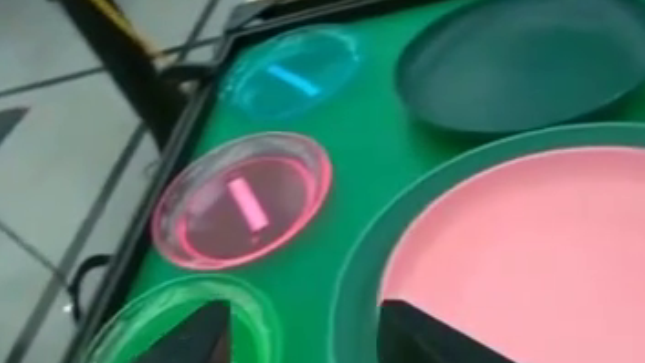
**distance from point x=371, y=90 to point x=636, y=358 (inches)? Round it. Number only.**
13

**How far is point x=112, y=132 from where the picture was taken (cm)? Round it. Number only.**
243

